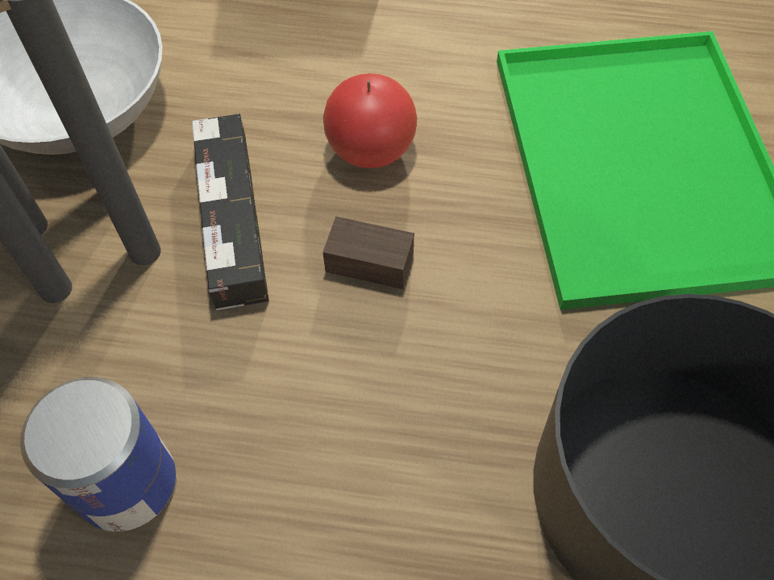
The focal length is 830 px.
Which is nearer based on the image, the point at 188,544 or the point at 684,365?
the point at 188,544

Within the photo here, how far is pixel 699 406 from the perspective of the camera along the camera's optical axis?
25.13 inches

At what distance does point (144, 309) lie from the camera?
2.263 feet

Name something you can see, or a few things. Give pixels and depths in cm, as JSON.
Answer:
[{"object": "box", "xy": [228, 213], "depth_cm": 69.6}, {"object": "tray", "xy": [642, 168], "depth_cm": 75.8}]

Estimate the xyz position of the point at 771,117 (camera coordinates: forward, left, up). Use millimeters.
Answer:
(792, -365, 164)

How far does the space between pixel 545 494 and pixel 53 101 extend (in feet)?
1.368

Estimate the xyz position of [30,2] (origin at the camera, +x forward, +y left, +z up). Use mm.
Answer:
(475, 203, 164)

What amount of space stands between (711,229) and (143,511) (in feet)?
1.691

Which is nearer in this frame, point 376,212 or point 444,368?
point 444,368

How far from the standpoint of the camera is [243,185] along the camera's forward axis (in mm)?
711

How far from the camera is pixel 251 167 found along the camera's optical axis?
76.5cm

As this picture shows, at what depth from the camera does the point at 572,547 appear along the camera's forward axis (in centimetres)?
54.2

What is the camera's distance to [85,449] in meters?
0.514

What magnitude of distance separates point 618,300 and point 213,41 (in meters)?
0.480

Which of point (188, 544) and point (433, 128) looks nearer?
point (188, 544)

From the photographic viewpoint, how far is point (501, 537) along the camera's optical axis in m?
0.593

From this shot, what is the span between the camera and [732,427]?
0.629m

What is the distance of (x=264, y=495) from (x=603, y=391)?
0.882 ft
